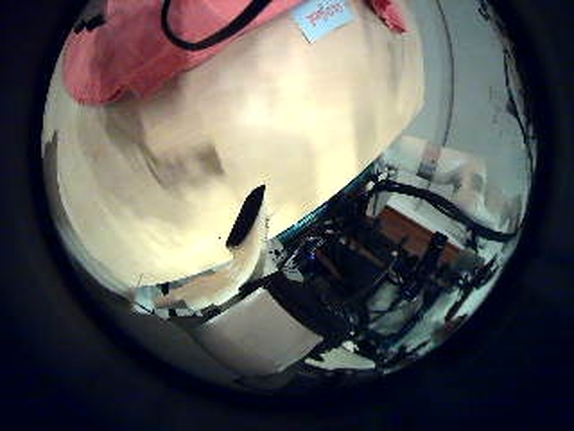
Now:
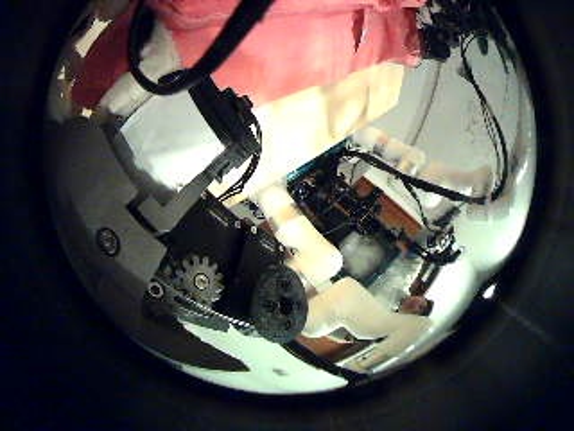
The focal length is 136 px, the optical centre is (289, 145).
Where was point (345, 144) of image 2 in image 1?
[372, 170]
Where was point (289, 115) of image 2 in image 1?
[244, 104]
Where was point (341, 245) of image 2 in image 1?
[369, 303]
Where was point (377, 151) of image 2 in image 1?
[424, 173]
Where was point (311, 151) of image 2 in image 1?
[320, 193]
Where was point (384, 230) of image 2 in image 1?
[426, 271]
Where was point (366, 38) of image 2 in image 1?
out of view
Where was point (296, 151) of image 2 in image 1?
[285, 198]
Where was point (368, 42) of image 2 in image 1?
out of view
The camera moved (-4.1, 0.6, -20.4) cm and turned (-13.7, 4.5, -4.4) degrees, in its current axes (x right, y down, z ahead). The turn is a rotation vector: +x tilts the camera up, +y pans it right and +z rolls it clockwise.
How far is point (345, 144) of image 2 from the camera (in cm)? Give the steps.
In image 1: (372, 170)
Lens distortion: too large to triangulate
Estimated depth ≈ 59.4 cm
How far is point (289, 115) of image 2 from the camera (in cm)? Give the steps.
In image 1: (244, 104)
Lens distortion: small
Without the rotation = (244, 104) rotated by (13.7, -4.5, 4.4) degrees = (231, 58)
Parallax in x = 231 - 289 = -58 px
Pixels from centre = 231 - 289 = -58 px
Depth = (focal length × move right - pixels from centre × move ahead) / parallax = (136 × (-4.1) - (-58) × (-20.4)) / (-58) = (-557.6 - 1183.2) / (-58) = -1740.8 / (-58) = 30.0 cm
